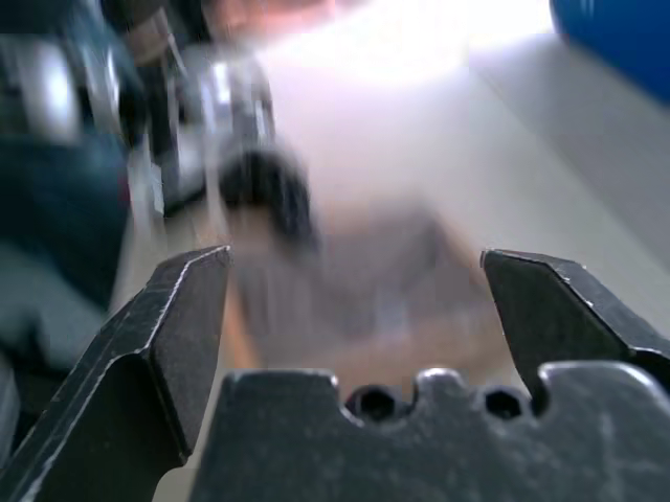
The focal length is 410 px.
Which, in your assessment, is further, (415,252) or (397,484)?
(415,252)

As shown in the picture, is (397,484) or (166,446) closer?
(397,484)

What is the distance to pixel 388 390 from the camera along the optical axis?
5.8 centimetres

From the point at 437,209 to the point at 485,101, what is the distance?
0.177m

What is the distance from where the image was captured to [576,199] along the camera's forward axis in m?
0.308

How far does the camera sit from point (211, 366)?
0.083 metres

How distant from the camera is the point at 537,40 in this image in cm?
47.7

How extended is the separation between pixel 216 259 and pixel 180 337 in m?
0.028

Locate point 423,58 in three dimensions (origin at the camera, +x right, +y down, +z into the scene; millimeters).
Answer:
(116, -244, 523)

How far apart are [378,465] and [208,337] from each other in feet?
0.165

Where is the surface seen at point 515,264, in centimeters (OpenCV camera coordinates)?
(3.9, 0.3, 8.8)

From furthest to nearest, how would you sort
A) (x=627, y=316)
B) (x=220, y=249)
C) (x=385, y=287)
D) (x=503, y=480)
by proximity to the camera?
1. (x=385, y=287)
2. (x=220, y=249)
3. (x=627, y=316)
4. (x=503, y=480)

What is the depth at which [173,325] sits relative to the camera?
65mm

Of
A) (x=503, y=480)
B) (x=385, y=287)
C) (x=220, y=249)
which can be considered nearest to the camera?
(x=503, y=480)

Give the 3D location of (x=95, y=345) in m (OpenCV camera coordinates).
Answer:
(-0.035, 0.014, 0.060)

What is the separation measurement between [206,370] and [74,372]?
0.025 meters

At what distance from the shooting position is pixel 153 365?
0.193ft

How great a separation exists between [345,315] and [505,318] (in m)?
0.186

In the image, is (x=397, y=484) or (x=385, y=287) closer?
(x=397, y=484)

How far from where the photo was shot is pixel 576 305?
0.222 feet

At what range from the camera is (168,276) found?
7.4 cm

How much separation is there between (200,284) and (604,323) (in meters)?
0.069

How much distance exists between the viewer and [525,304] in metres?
0.084
